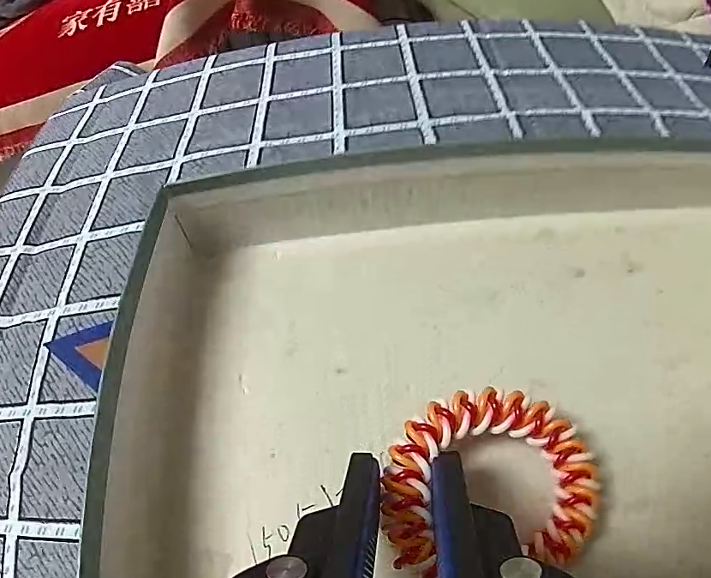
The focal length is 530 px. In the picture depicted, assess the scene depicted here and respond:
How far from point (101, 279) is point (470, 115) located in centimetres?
17.7

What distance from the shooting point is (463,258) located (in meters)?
0.176

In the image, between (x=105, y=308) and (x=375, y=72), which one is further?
(x=375, y=72)

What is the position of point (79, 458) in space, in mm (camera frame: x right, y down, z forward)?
(-91, 52, 149)

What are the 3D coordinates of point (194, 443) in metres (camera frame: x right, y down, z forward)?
(-0.048, 0.044, 0.145)

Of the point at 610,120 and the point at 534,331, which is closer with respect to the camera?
the point at 534,331

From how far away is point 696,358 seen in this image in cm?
14.1

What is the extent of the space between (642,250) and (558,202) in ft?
0.117

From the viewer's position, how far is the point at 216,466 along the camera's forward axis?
14.0 centimetres

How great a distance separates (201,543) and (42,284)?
0.457 feet

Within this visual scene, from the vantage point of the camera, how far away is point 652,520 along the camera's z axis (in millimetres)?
113

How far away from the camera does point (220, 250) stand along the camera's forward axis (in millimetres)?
186

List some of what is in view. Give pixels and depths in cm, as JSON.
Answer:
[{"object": "wide cream tray", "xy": [575, 193], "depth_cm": 17.7}]

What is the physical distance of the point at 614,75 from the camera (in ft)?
0.826

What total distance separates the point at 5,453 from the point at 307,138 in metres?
0.181

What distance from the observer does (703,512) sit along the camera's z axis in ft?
0.365

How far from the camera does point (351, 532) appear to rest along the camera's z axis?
8.8 cm
